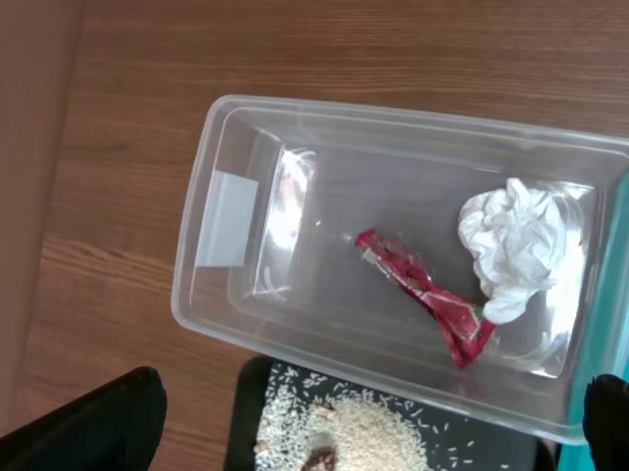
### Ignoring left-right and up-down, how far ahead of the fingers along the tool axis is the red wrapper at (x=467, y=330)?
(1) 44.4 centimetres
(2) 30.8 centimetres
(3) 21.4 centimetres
3

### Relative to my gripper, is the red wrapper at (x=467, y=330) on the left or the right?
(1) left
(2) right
2

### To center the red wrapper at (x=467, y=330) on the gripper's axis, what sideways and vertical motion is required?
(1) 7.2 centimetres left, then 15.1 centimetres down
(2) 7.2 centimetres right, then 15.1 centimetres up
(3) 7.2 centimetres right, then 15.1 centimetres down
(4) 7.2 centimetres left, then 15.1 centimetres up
3

